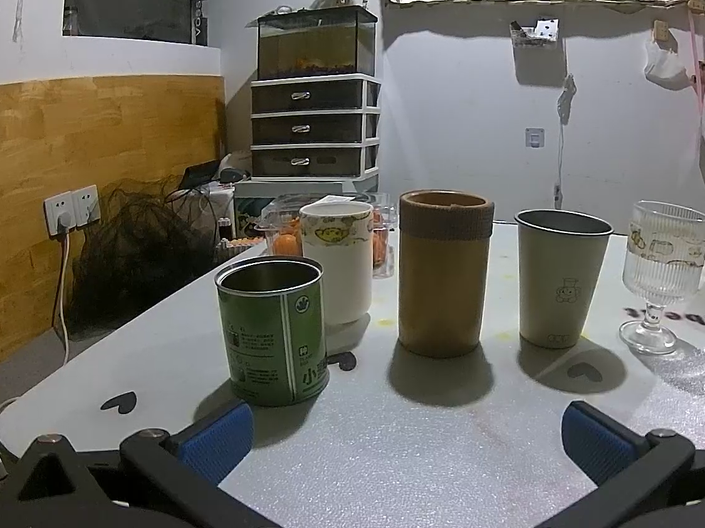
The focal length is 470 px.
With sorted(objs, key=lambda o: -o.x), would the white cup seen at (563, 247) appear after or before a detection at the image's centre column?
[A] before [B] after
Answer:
A
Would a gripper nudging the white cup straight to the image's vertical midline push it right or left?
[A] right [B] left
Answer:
B
